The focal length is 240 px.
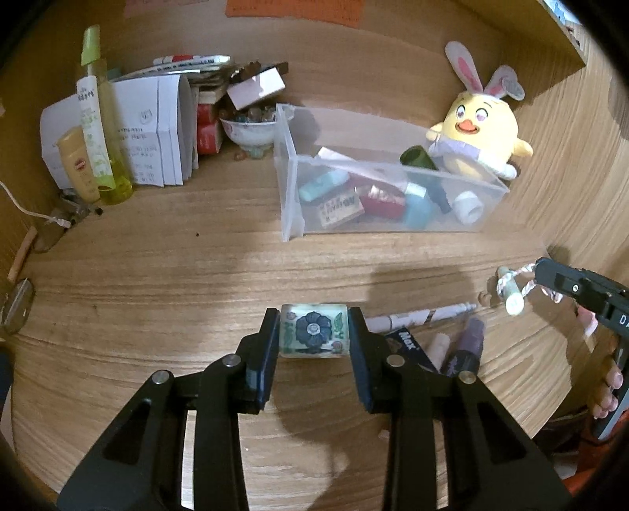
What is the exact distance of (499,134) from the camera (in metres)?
0.271

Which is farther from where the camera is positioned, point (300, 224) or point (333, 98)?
point (333, 98)

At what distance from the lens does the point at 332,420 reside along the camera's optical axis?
0.378 ft

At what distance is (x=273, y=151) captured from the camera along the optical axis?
0.300 m

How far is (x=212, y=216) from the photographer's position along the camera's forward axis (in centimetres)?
21.8

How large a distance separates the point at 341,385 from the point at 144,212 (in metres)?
0.247

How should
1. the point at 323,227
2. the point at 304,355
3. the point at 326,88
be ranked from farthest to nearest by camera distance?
the point at 326,88 → the point at 323,227 → the point at 304,355

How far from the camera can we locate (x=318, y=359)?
0.463 ft

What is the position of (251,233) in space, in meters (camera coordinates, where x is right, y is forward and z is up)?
(-0.055, 0.209, 0.018)

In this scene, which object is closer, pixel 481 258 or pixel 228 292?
pixel 228 292

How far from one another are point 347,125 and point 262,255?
0.702 feet

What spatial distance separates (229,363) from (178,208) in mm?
199

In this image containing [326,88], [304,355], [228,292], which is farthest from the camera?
[326,88]

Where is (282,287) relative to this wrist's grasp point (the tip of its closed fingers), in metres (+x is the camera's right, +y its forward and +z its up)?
(-0.023, 0.045, 0.010)

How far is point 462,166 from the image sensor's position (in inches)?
11.20

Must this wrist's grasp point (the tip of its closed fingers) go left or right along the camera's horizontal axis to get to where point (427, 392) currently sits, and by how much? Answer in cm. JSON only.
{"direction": "right", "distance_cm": 3.5}

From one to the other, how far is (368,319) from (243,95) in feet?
0.979

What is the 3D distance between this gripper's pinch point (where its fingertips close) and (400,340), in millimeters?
61

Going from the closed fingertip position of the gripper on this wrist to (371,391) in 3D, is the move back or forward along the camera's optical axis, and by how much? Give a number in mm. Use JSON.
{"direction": "back", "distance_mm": 64}

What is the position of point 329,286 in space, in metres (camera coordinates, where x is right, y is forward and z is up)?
(0.012, 0.181, -0.025)

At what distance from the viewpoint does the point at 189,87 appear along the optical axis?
19.0 centimetres

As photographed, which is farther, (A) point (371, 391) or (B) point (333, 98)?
(B) point (333, 98)

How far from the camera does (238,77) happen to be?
0.790 feet

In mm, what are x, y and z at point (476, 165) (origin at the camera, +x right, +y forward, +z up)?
(218, 255, 119)

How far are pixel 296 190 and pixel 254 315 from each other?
0.093 m

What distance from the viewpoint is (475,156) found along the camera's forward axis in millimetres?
291

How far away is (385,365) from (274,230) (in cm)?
16.5
